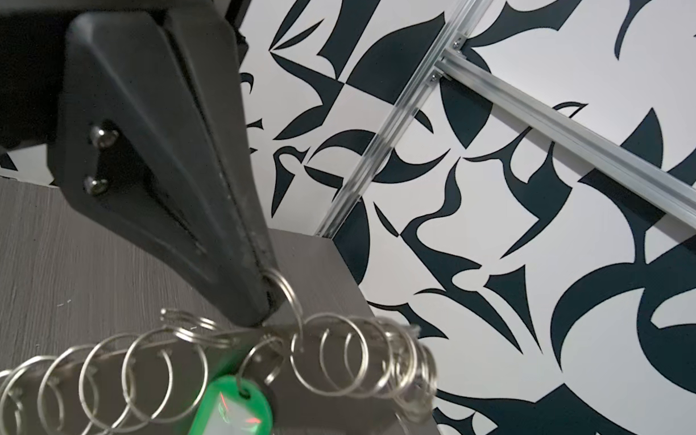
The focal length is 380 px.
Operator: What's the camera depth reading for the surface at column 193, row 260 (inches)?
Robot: 4.2
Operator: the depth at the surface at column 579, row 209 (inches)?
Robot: 23.4
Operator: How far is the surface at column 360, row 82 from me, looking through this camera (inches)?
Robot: 29.6
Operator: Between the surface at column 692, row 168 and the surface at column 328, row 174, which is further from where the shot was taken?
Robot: surface at column 328, row 174
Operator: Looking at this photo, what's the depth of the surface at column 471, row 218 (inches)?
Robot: 27.6
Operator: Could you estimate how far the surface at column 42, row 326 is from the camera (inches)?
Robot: 14.0
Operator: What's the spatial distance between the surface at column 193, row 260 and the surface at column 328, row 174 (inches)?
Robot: 29.8
